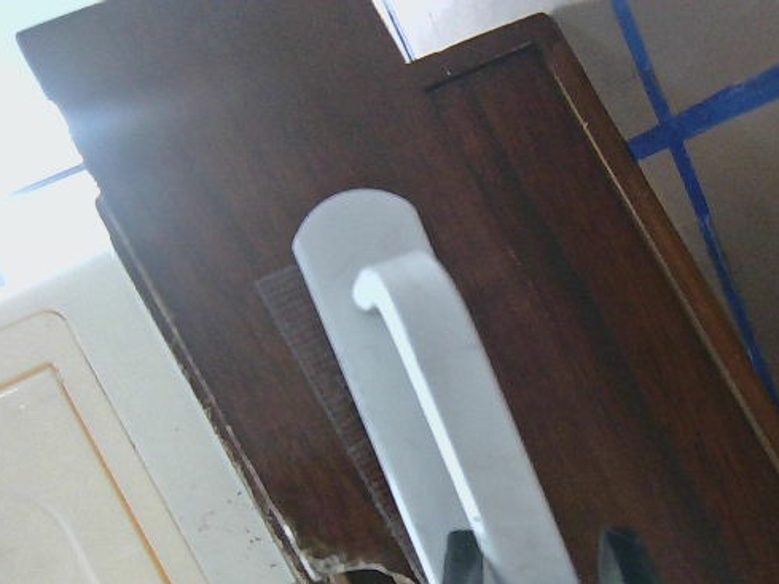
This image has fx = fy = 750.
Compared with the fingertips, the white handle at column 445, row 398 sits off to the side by 2 cm left.
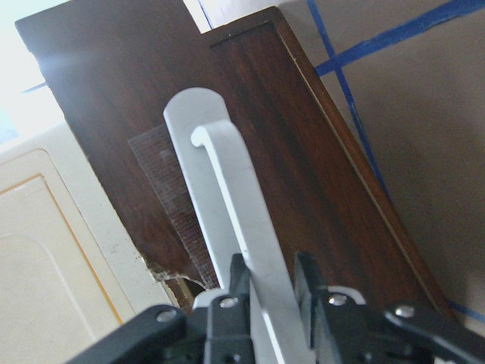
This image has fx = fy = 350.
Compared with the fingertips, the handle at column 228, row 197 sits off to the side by 2 cm left.
